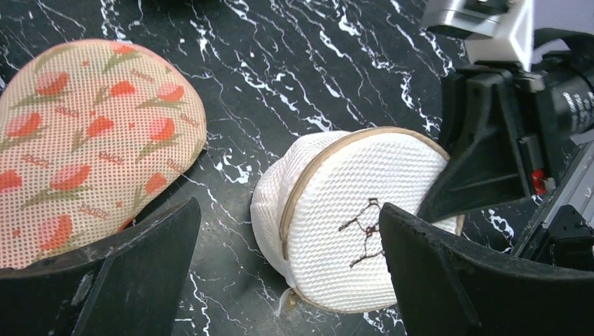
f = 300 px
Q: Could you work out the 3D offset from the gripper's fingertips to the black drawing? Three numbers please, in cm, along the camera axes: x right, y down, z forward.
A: (6.0, 2.4, 7.4)
